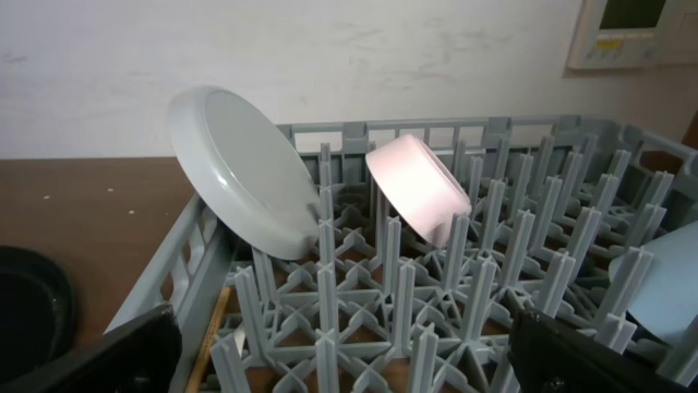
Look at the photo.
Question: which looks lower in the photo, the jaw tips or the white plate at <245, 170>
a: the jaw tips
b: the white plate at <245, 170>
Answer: a: the jaw tips

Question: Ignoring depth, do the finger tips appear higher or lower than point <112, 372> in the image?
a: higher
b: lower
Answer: a: higher

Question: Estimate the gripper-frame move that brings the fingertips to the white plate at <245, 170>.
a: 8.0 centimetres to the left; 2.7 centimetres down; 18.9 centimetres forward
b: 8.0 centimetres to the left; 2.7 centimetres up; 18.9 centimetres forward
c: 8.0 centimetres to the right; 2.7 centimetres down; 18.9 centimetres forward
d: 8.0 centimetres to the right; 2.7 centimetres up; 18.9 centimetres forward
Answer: a: 8.0 centimetres to the left; 2.7 centimetres down; 18.9 centimetres forward

